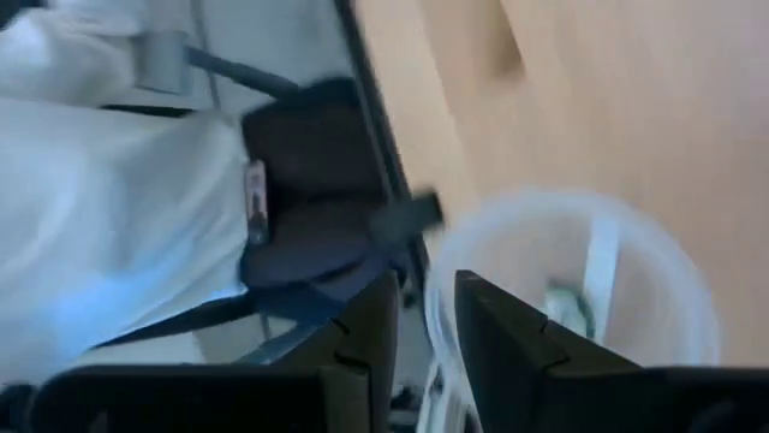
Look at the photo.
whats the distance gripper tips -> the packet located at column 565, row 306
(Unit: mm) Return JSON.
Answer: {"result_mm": 111}
